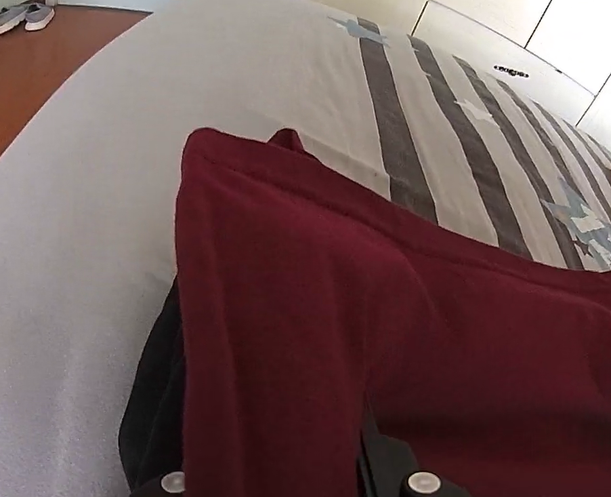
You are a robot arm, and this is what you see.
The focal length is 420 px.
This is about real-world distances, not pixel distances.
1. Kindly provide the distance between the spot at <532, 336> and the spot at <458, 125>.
38.0 cm.
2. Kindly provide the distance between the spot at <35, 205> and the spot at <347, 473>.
23.6 cm.
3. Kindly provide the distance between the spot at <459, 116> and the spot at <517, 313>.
40.2 cm.
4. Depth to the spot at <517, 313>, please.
16.7 cm.
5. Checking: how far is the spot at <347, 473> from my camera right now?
8.0 cm.
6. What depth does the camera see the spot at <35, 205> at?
21.7 cm.
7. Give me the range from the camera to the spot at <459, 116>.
49.9 cm.
